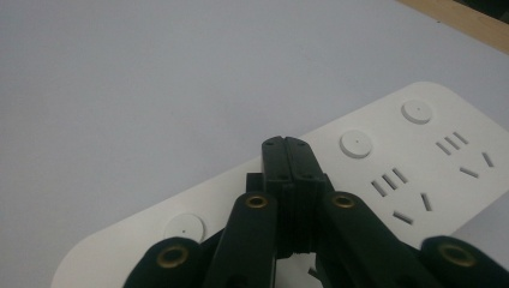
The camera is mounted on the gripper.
Measure how far the power strip located at (412, 153) and the round button located at (355, 145) are from each other. Roughly is fine. Tell me briefly. Roughly 27 millimeters in a straight line.
Give your best guess for how wide the round button located at (355, 145) is. Roughly is fine. Tell me briefly. Roughly 15 millimeters.
